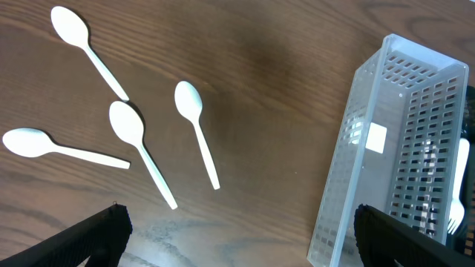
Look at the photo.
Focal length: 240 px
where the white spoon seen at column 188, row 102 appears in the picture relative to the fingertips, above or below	above
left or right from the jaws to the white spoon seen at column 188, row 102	left
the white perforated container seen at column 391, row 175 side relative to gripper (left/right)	right
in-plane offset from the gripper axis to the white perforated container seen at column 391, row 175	right 9.6 in; down 6.1 in
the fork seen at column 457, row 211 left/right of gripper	right
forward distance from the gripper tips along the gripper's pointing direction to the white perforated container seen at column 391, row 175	9.6 in
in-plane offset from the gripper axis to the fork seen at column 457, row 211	right 13.4 in; down 7.9 in
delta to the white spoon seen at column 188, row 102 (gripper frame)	left 2.9 in; down 1.7 in; forward 10.7 in
